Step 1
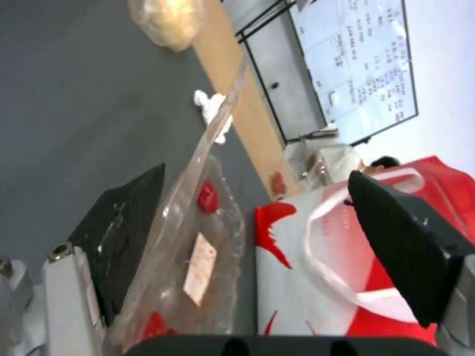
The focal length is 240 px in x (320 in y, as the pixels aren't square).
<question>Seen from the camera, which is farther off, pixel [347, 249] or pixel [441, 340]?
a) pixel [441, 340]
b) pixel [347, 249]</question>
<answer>b</answer>
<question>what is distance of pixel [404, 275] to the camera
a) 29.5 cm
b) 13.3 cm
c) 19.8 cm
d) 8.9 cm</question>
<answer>d</answer>
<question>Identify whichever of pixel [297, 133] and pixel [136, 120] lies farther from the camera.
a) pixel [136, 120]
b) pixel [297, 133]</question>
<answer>b</answer>
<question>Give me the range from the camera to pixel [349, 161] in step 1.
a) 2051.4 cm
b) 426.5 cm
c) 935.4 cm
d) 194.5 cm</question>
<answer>d</answer>
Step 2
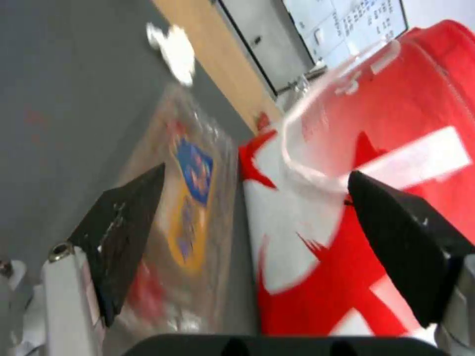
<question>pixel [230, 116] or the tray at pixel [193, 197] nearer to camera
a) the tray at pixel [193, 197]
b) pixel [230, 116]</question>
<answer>a</answer>
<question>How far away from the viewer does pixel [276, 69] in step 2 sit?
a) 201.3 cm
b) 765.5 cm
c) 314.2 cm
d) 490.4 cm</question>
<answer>c</answer>
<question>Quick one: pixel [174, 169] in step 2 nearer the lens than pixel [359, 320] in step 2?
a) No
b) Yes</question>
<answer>a</answer>
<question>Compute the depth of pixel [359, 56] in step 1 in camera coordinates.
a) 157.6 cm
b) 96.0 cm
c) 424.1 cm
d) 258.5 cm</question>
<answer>d</answer>
